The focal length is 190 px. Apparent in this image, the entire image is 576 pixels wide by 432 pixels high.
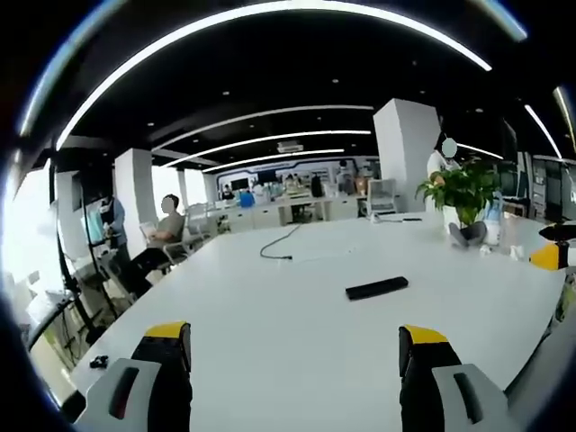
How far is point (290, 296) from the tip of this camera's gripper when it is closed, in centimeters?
31.6

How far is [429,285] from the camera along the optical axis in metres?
0.355

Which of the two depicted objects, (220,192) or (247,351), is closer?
(247,351)

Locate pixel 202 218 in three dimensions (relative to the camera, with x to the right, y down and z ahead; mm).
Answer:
(-1524, -239, 2770)

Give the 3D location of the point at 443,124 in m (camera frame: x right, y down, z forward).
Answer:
(2.792, -2.091, 2.404)

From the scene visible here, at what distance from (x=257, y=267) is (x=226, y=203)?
4.551 meters

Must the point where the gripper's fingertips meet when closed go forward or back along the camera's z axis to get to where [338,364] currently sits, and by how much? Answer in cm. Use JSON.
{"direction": "forward", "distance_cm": 9.6}

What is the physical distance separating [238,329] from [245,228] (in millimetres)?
2645

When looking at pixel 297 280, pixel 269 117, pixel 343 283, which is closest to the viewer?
pixel 343 283

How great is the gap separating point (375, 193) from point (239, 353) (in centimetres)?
284.0

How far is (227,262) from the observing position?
693 mm

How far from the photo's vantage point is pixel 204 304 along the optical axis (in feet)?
1.342

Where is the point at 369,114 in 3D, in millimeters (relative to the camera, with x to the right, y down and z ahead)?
(1722, -2864, 3719)

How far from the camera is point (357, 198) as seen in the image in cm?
282.6

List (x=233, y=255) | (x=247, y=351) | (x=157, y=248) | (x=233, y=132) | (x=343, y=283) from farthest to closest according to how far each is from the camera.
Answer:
(x=233, y=132)
(x=157, y=248)
(x=233, y=255)
(x=343, y=283)
(x=247, y=351)

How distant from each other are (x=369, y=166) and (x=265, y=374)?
18.489 feet

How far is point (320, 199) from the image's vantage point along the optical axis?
3.189 m

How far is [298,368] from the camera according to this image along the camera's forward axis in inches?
8.80

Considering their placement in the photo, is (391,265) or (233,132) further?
(233,132)

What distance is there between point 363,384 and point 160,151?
5.726 meters

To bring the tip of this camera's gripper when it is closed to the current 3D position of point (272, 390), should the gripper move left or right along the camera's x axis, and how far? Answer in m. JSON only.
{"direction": "left", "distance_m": 0.032}

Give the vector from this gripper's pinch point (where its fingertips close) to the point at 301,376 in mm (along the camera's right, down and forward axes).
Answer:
(8, 147, 84)

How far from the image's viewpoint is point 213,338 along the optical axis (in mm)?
292

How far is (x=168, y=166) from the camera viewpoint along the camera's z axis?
4.479 meters

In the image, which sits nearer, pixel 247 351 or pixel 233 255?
pixel 247 351

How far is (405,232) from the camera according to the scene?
763mm

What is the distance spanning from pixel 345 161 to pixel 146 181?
501.9 cm
